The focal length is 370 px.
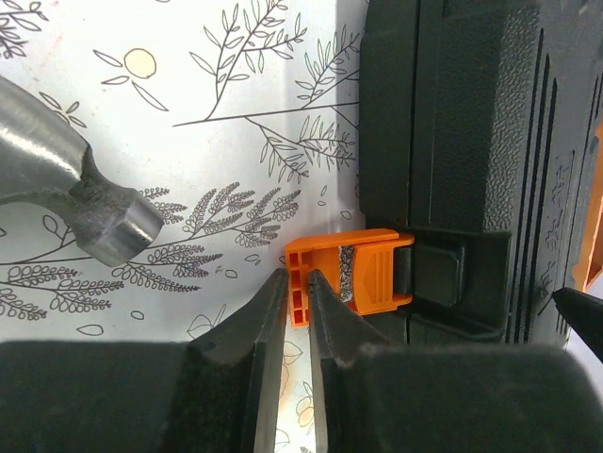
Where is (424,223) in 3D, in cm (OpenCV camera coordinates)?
(4.6, -0.3, 14.0)

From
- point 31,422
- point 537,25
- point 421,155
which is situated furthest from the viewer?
point 421,155

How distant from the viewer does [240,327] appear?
0.287 feet

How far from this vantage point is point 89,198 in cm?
8.4

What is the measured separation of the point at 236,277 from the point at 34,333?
6.2cm

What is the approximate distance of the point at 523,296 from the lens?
0.156 metres

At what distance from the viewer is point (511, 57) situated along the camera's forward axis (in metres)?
0.109

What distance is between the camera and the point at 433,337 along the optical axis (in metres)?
0.153

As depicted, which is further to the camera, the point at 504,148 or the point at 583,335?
the point at 583,335

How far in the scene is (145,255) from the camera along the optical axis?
11.2 cm

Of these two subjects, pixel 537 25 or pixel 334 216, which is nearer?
pixel 537 25

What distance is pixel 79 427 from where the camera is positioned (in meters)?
0.029

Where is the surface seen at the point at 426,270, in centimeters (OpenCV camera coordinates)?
(5.0, 1.6, 14.9)

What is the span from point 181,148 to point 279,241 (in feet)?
0.174

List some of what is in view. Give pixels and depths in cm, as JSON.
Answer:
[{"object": "orange latch", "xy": [375, 274], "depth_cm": 15.1}]

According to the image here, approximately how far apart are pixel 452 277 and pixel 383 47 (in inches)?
3.61

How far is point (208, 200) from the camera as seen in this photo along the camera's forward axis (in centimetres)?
12.3

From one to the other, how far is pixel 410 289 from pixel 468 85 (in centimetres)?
8.2
